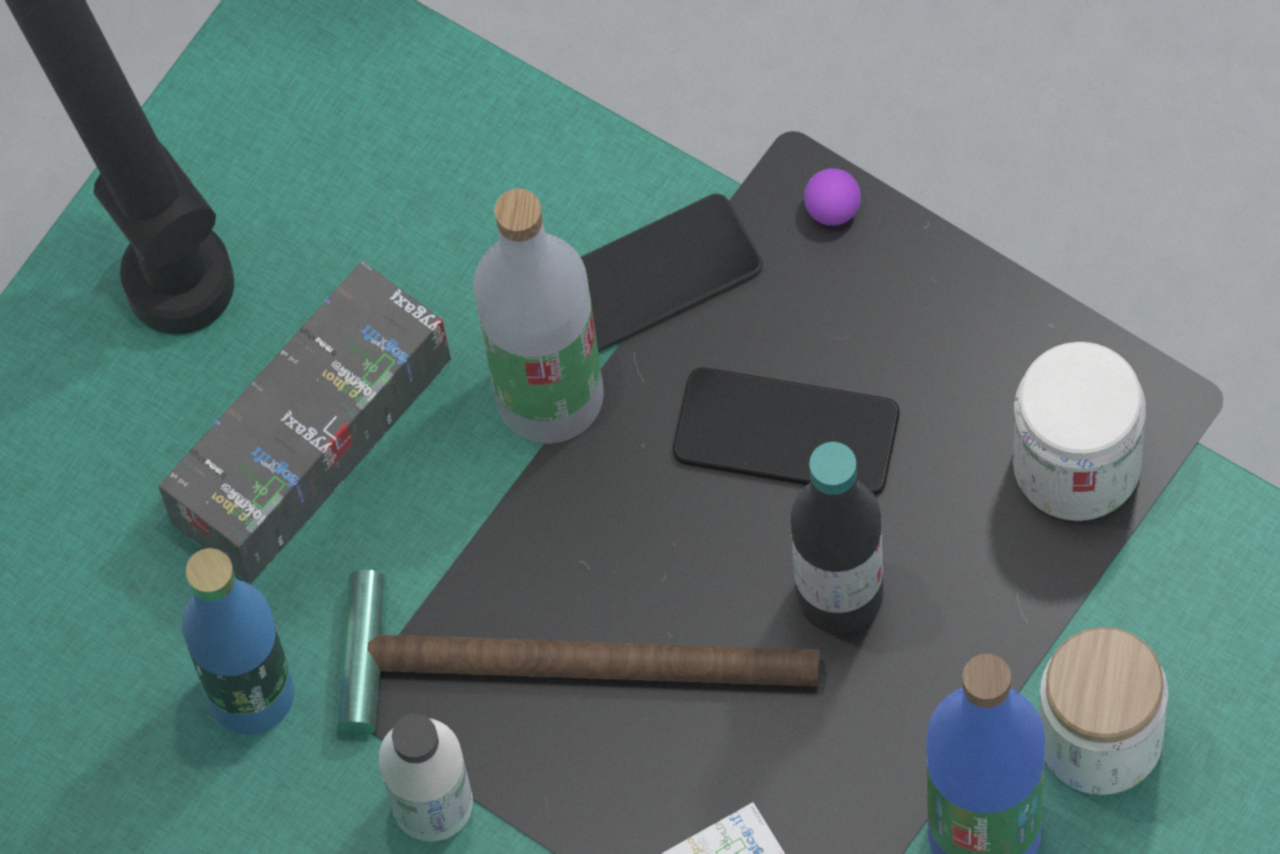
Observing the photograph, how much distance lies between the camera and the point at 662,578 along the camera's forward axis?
3.786m

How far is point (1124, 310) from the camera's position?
15.286 ft

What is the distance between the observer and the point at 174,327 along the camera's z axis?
3.865 metres

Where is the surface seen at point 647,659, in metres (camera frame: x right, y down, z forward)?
(0.005, 0.158, 3.737)

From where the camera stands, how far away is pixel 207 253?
152.15 inches

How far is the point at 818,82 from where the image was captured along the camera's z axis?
15.611 feet

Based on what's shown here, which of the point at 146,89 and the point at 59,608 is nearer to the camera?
the point at 59,608

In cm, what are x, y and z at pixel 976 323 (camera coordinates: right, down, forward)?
(23.5, -7.2, 384.9)

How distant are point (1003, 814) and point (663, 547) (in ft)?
1.194

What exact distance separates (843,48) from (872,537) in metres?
1.200

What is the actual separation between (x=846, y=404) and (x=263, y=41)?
51.2cm

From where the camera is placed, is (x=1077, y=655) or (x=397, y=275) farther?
(x=397, y=275)

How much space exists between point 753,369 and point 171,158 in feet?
1.416

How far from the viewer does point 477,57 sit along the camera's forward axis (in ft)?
12.968

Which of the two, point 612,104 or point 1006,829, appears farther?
point 612,104

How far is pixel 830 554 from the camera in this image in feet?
11.922

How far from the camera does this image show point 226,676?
3655 millimetres
